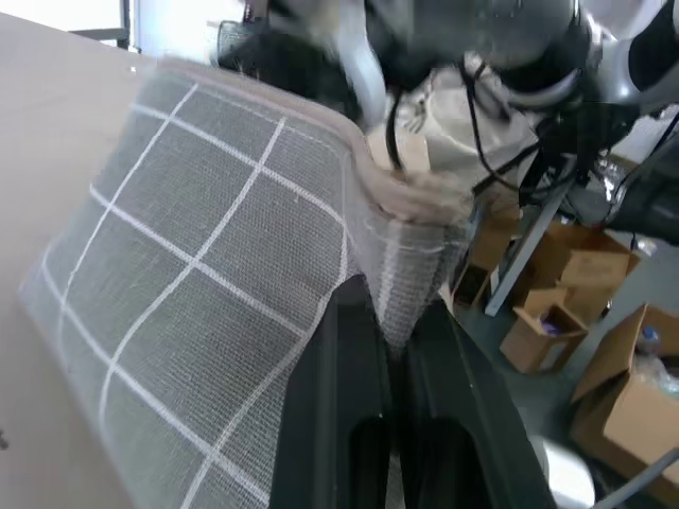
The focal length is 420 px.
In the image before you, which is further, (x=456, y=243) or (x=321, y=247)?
(x=321, y=247)

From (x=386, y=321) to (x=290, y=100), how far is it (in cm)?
10.3

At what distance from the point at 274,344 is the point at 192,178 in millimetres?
73

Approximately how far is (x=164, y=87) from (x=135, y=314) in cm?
9.9

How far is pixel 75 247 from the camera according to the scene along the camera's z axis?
172 millimetres

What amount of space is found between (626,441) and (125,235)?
1.08 metres

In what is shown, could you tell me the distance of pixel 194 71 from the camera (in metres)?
0.17

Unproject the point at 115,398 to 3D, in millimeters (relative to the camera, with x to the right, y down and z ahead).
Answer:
(-73, 46, 134)

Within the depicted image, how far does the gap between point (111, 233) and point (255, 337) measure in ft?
0.29

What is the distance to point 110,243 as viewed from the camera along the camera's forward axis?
0.16 m

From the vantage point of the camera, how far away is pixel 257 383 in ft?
0.35

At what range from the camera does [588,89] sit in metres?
0.31

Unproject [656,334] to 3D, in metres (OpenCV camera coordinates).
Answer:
(0.797, 0.199, 1.048)

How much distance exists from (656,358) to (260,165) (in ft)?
4.16

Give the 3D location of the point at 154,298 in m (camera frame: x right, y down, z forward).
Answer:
(-0.061, 0.014, 0.136)

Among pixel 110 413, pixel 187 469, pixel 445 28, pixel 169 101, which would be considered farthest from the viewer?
pixel 445 28

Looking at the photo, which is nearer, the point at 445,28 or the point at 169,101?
the point at 169,101

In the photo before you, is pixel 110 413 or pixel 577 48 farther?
pixel 577 48

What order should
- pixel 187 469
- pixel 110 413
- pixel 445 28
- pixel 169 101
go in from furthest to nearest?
pixel 445 28, pixel 169 101, pixel 110 413, pixel 187 469

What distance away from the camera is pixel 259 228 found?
0.13 m

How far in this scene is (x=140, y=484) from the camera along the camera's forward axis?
11.8cm

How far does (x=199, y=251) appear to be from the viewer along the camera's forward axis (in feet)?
0.44

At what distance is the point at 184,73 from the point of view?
17.3 cm
